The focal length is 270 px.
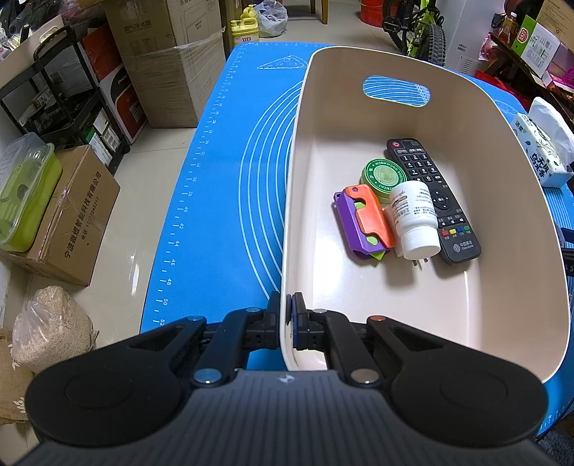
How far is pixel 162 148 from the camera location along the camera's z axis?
90.9cm

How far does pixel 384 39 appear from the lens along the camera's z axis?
4.612ft

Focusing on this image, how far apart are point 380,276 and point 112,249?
814mm

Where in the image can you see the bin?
(466, 118)

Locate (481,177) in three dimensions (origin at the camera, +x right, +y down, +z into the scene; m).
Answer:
(0.206, -0.059, 0.223)

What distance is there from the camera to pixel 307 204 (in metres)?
0.254

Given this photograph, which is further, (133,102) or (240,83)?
(133,102)

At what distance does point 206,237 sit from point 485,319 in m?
0.283

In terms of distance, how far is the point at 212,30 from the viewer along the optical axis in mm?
787

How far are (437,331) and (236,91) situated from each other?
40.0cm

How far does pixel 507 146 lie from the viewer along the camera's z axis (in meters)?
0.178

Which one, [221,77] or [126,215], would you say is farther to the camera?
[126,215]

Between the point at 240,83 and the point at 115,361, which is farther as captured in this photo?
the point at 240,83

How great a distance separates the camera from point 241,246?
9.71 inches

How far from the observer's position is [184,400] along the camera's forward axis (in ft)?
0.154

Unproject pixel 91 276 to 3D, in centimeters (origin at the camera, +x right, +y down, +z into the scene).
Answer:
(-62.4, 13.9, 67.5)

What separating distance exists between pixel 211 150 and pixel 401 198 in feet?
0.721

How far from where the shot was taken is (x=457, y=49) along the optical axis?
979 millimetres
